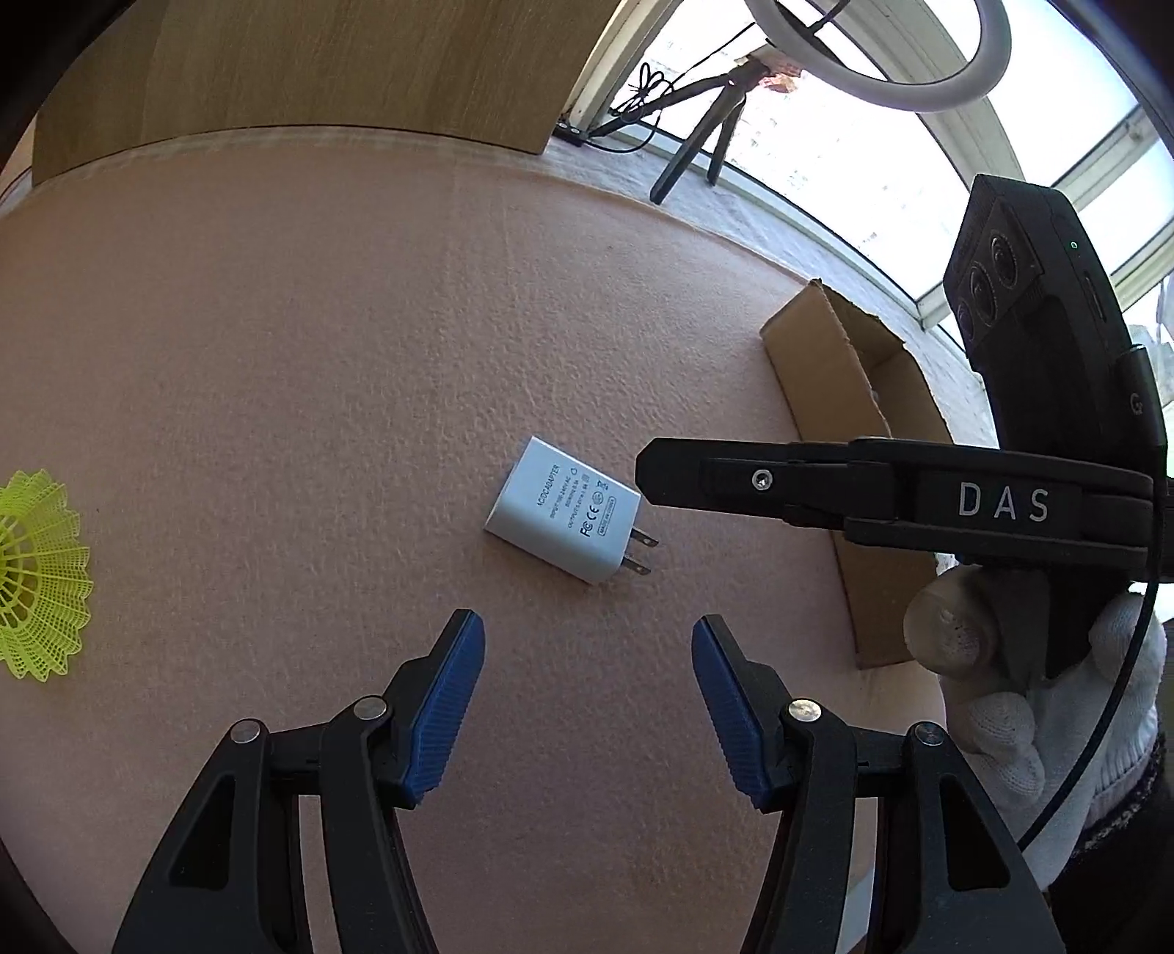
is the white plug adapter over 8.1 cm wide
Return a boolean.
False
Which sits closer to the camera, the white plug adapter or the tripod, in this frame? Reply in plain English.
The white plug adapter.
